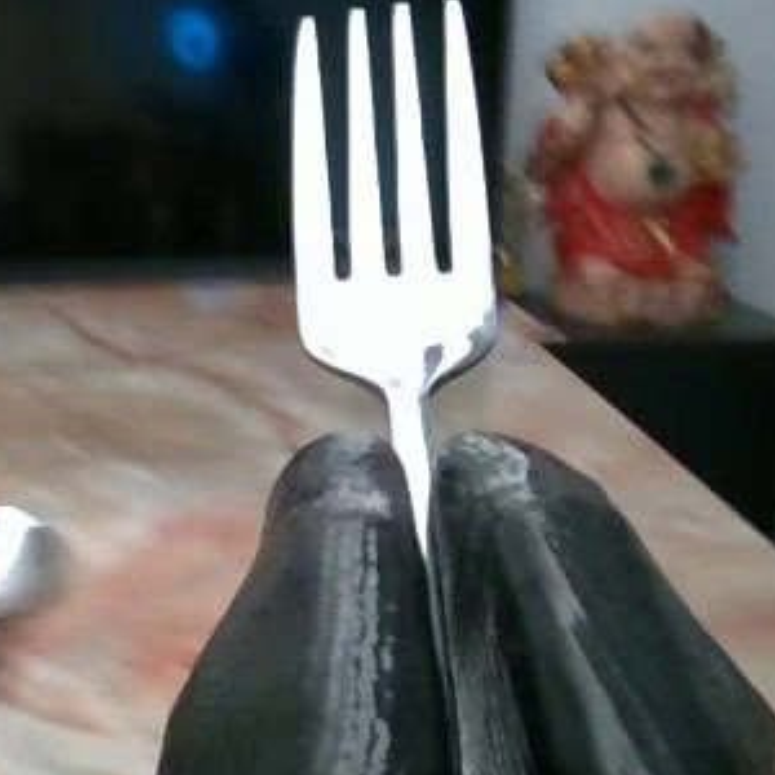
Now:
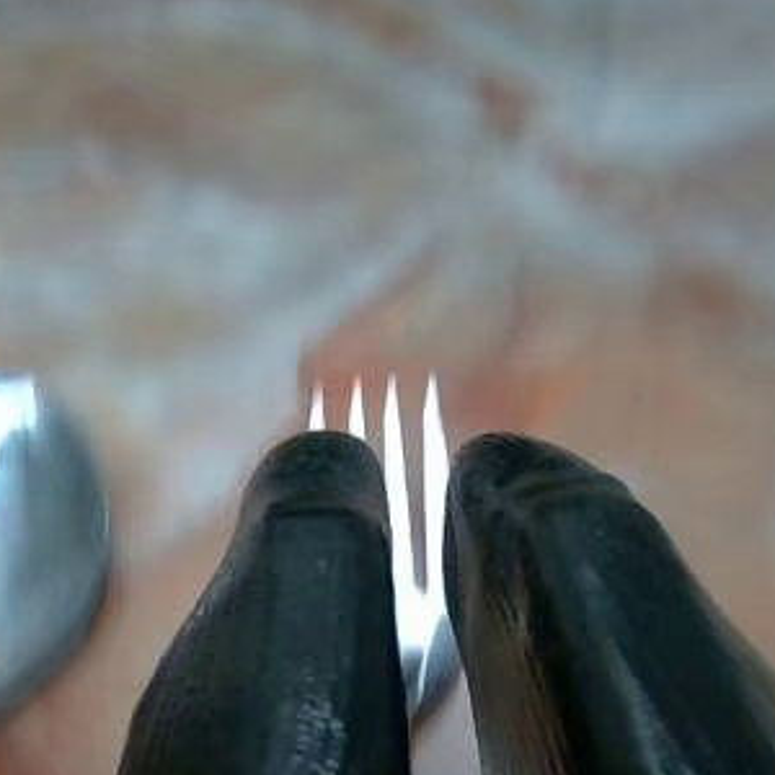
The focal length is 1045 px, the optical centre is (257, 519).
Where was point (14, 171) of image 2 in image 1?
[35, 447]
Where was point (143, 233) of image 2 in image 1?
[100, 473]
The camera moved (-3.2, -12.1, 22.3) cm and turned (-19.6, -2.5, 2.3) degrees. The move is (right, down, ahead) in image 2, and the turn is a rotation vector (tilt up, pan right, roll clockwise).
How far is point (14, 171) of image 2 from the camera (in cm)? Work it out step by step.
Same point in image 1: (35, 447)
Lens distortion: small
Without the rotation = (35, 447) rotated by (19.6, 2.5, -2.3) degrees = (55, 75)
Disparity in y = 75 - 171 = -96 px
Pixels from centre = 75 - 519 = -444 px
Depth = (focal length · move down - pixels from centre · move ahead) / disparity = (1045 · (-12.1) - (-444) · 22.3) / (-96) = (-12644.5 - (-9901.2)) / (-96) = -2743.3 / (-96) = 28.6 cm
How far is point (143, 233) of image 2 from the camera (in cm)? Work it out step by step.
Same point in image 1: (100, 473)
Lens distortion: small
Without the rotation = (100, 473) rotated by (19.6, 2.5, -2.3) degrees = (127, 102)
Disparity in y = 102 - 233 = -131 px
Pixels from centre = 102 - 519 = -417 px
Depth = (focal length · move down - pixels from centre · move ahead) / disparity = (1045 · (-12.1) - (-417) · 22.3) / (-131) = (-12644.5 - (-9299.1)) / (-131) = -3345.4 / (-131) = 25.5 cm
